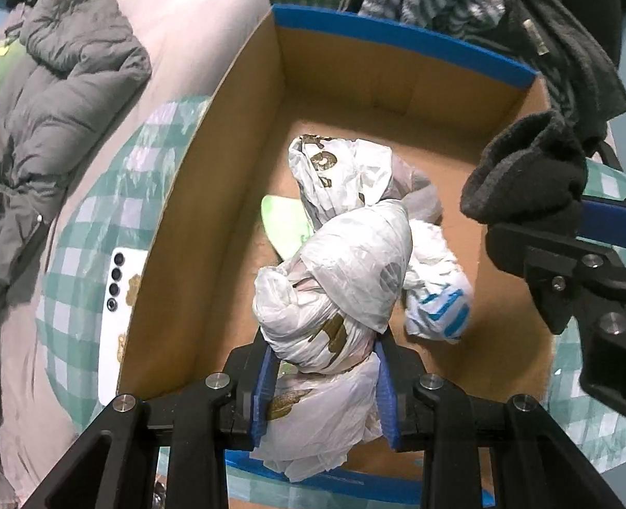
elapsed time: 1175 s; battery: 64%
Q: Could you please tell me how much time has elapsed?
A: 1175 s
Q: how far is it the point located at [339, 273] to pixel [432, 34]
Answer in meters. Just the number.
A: 0.208
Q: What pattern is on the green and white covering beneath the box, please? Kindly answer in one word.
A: Checkered
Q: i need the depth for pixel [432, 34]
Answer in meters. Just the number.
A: 0.181
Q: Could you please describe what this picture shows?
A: A black gripper with blue pads is holding a crumpled white plastic bag over an open cardboard box that has other crumpled bags in it, with a checkered cloth or sheet underneath and grey fabric items around it.
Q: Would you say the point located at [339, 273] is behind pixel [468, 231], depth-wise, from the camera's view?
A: Nope
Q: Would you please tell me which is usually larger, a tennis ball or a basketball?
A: A basketball
